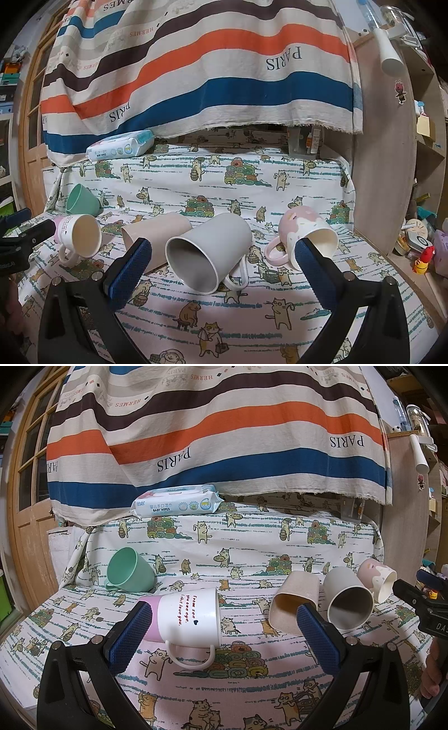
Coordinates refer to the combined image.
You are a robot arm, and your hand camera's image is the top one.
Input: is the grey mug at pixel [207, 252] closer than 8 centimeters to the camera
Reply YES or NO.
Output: NO.
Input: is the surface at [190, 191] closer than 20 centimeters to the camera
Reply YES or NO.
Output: NO.
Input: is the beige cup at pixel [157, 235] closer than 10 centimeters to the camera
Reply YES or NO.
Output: NO.
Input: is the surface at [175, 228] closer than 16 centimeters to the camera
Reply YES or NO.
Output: NO.
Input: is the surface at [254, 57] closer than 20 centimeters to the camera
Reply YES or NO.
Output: NO.
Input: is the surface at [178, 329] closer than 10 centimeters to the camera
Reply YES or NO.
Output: NO.
